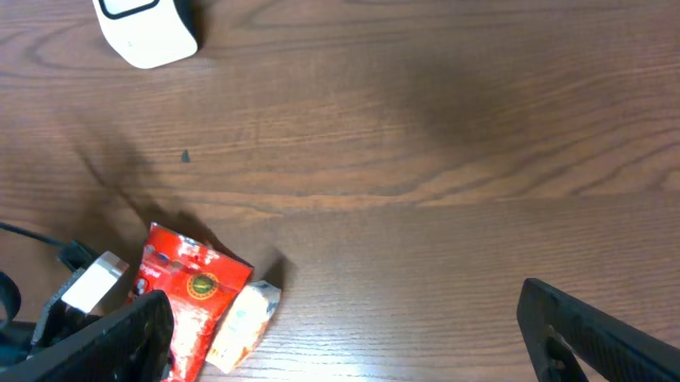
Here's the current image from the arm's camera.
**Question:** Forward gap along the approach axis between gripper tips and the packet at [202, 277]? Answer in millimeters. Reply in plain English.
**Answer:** Something like 202 mm.

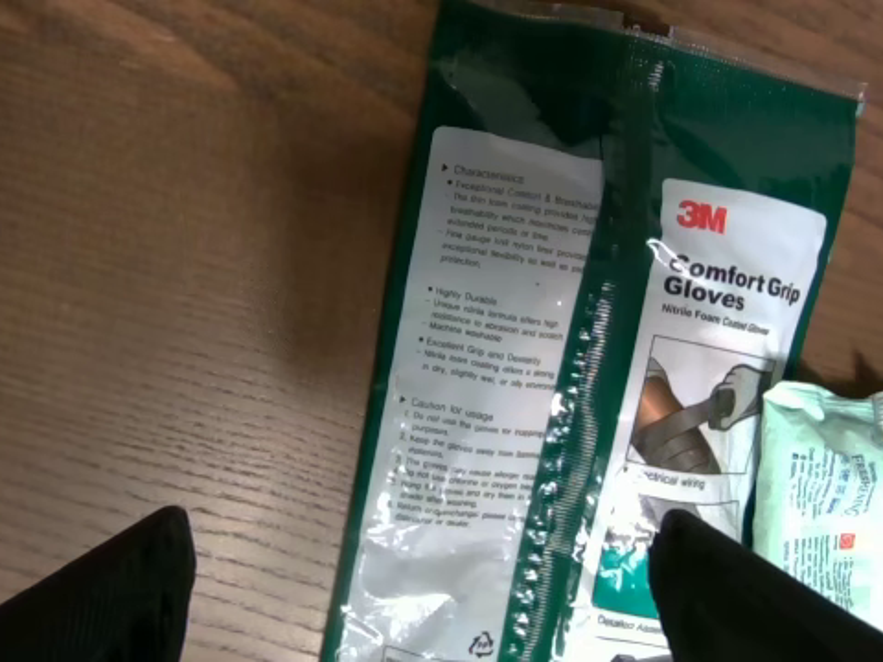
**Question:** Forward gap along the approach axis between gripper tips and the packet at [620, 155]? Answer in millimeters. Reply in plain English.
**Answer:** Something like 111 mm.

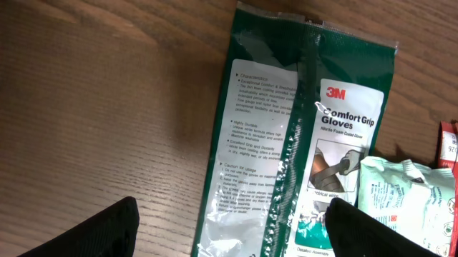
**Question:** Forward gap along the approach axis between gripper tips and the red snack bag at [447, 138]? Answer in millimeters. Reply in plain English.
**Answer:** Something like 106 mm.

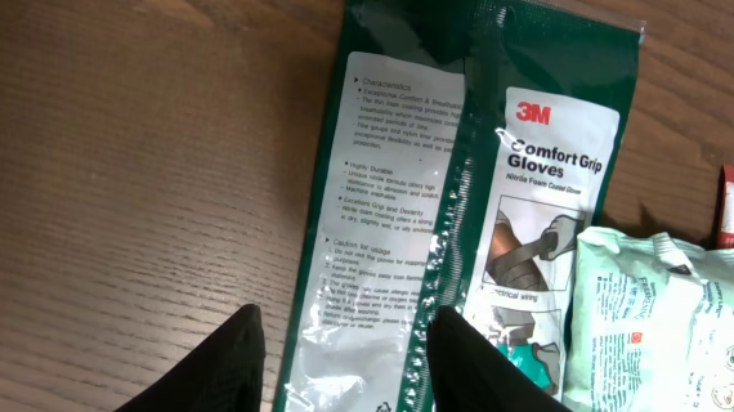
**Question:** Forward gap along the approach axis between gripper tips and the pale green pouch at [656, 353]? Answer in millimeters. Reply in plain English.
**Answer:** Something like 62 mm.

